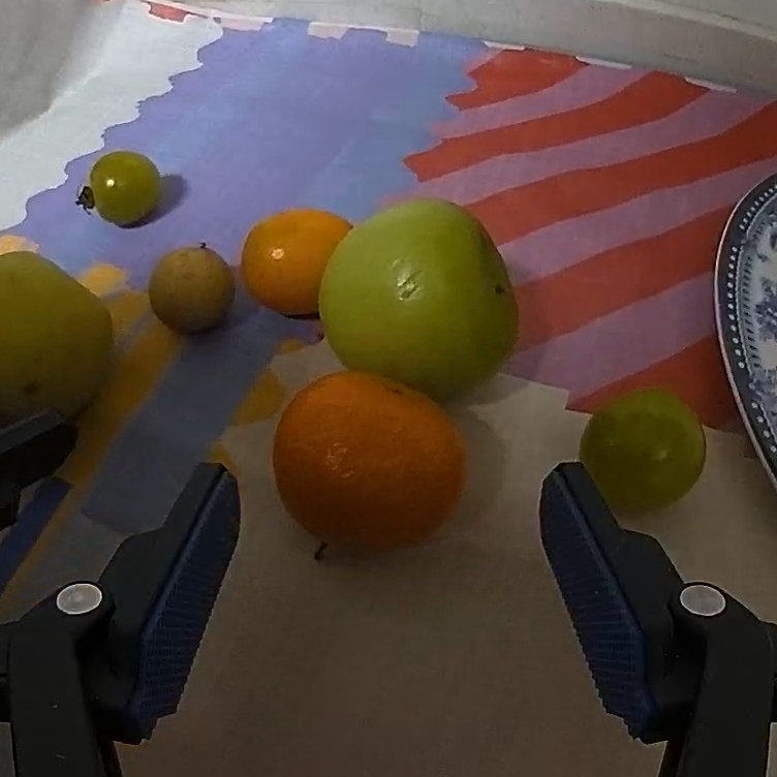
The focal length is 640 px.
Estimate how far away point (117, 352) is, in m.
0.18
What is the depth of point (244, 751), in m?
0.11
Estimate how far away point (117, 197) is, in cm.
21.4
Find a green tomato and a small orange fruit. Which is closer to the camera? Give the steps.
Green tomato: pixel (124, 182), depth ≈ 21.3 cm
Small orange fruit: pixel (366, 457), depth ≈ 11.8 cm
Depths: 11.8 < 21.3
Closer to the camera: small orange fruit
